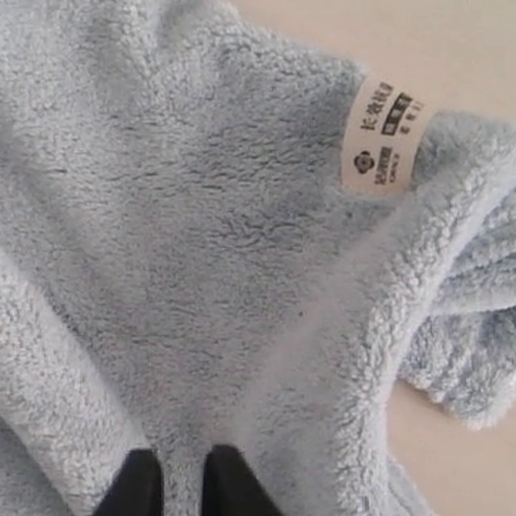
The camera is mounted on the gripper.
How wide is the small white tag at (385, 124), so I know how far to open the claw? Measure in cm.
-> 2.1 centimeters
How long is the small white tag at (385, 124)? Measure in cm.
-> 3.0 centimeters
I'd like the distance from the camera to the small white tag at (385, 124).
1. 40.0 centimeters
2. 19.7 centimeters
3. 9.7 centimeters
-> 2
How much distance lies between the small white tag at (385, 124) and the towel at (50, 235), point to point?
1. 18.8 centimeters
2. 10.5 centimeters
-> 2
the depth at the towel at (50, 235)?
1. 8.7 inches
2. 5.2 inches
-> 1
